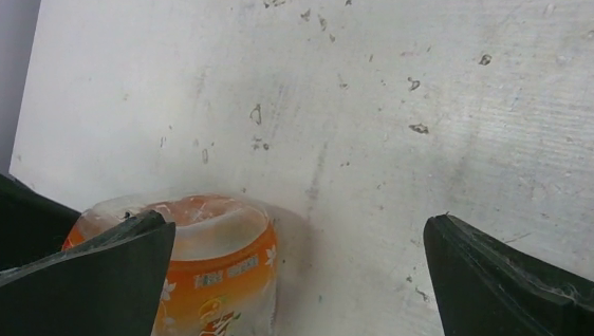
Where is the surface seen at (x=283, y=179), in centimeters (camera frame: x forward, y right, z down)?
(29.1, -0.8, 0.7)

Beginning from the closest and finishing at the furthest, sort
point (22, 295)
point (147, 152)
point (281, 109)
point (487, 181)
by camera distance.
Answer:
point (22, 295) → point (487, 181) → point (281, 109) → point (147, 152)

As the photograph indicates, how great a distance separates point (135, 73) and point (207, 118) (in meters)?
0.126

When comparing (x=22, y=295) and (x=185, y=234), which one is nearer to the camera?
(x=22, y=295)

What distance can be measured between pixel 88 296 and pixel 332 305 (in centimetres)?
18.1

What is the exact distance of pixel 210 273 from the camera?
214 mm

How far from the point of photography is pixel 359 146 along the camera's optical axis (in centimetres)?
25.5

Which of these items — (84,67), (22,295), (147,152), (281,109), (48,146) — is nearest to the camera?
(22,295)

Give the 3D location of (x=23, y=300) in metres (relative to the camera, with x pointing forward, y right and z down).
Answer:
(0.076, -0.045, 0.022)

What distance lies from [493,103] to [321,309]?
0.144 meters

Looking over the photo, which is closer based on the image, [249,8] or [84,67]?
[249,8]

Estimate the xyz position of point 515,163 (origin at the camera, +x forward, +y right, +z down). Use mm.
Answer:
(199, 96, -2)

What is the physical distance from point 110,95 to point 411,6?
12.99 inches

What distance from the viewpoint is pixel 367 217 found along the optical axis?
0.811 feet

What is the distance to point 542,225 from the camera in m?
0.189

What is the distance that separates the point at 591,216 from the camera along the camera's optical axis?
178mm

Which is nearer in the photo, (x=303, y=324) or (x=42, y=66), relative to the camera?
(x=303, y=324)

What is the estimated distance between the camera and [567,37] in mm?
190

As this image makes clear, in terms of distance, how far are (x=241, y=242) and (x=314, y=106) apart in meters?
0.099

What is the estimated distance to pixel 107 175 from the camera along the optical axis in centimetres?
44.9

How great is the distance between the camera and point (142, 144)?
0.410 meters

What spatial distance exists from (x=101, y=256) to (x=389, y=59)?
191 mm

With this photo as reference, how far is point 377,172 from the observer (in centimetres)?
24.6
